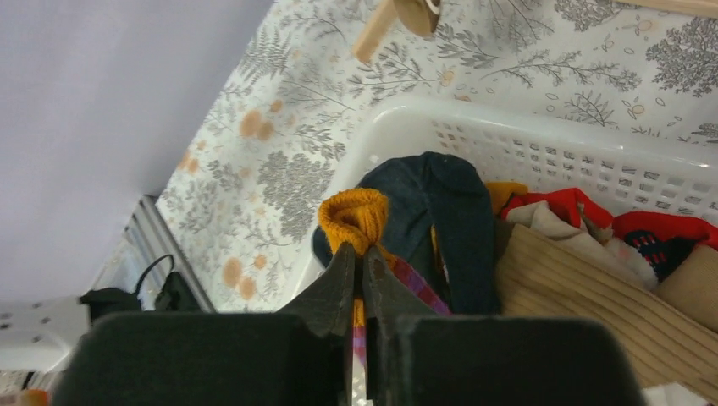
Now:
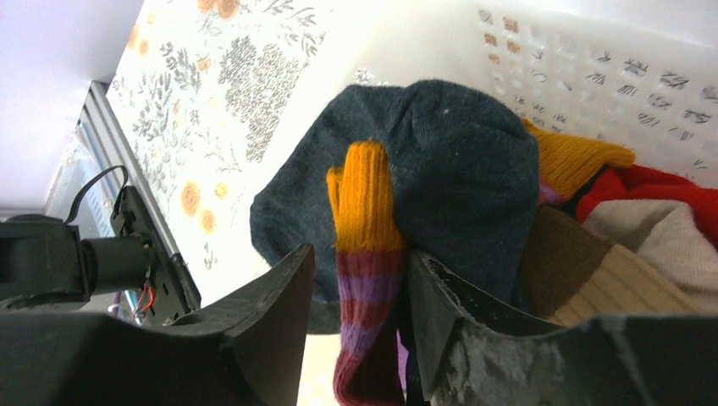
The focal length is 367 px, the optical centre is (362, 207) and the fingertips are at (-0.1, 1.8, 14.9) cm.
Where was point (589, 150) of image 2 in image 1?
[505, 187]
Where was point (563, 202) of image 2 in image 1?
[496, 214]
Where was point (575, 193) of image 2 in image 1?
[500, 209]
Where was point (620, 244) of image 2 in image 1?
[522, 227]
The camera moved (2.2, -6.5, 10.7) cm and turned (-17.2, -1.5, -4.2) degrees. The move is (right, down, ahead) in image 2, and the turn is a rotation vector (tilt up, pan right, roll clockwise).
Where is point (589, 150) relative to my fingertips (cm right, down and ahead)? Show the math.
Same point in image 1: (505, 187)
Lens distortion: small
Without the rotation = (505, 187) rotated by (17.2, 1.5, 4.2) degrees = (531, 82)
Disparity in y = 82 − 150 = -68 px
Pixels from centre = 82 − 207 = -125 px
Depth = (focal length × move down − pixels from centre × move ahead) / disparity = (367 × (-6.5) − (-125) × 10.7) / (-68) = (-2385.5 − (-1337.5)) / (-68) = -1048 / (-68) = 15.4 cm
Right of the camera = (x − centre x) × depth / focal length = (589 − 362) × 15.4 / 367 = 9.5 cm
Down from the camera = (y − centre y) × depth / focal length = (150 − 207) × 15.4 / 367 = -2.4 cm
Offset = (right, down, depth) − fingertips = (9.5, -2.4, 15.4) − (-0.1, 1.8, 14.9) = (9.6, -4.2, 0.5) cm
If I closed now, would that point be between the fingertips? no
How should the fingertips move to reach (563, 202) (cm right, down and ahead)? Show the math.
Same point in image 1: (496, 214)
Lens distortion: small
Without the rotation = (496, 214) rotated by (17.2, 1.5, 4.2) degrees = (515, 112)
Disparity in y = 112 − 202 = -90 px
Pixels from centre = 112 − 207 = -95 px
Depth = (focal length × move down − pixels from centre × move ahead) / disparity = (367 × (-6.5) − (-95) × 10.7) / (-90) = (-2385.5 − (-1016.5)) / (-90) = -1369 / (-90) = 15.2 cm
Right of the camera = (x − centre x) × depth / focal length = (563 − 362) × 15.2 / 367 = 8.3 cm
Down from the camera = (y − centre y) × depth / focal length = (202 − 207) × 15.2 / 367 = -0.2 cm
Offset = (right, down, depth) − fingertips = (8.3, -0.2, 15.2) − (-0.1, 1.8, 14.9) = (8.4, -2.0, 0.3) cm
If I closed now, would that point be between the fingertips? no
